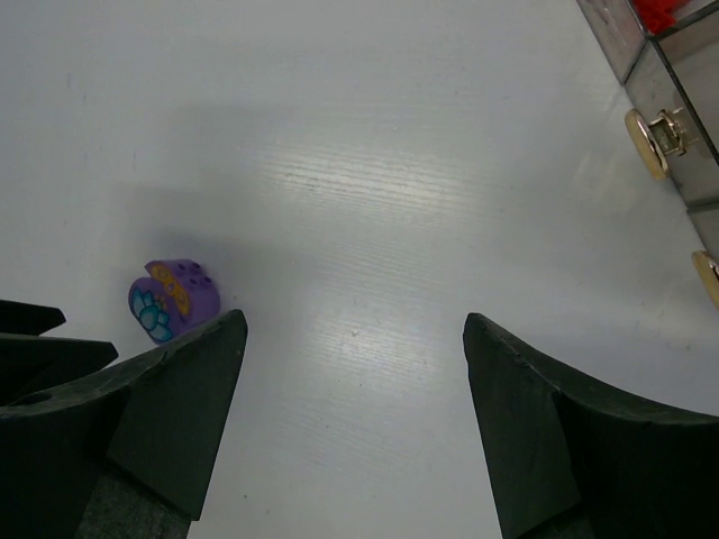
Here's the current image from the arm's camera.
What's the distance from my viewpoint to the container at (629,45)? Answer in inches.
Roughly 8.4 in

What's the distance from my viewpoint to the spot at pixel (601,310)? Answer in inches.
Roughly 10.4 in

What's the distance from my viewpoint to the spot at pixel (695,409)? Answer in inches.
Roughly 9.8 in

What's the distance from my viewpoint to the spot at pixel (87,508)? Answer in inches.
Roughly 2.8 in

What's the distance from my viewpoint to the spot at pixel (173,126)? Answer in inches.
Roughly 14.7 in

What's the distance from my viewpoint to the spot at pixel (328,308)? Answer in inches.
Roughly 13.0 in

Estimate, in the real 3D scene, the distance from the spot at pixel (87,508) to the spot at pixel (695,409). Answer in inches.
Roughly 11.7 in

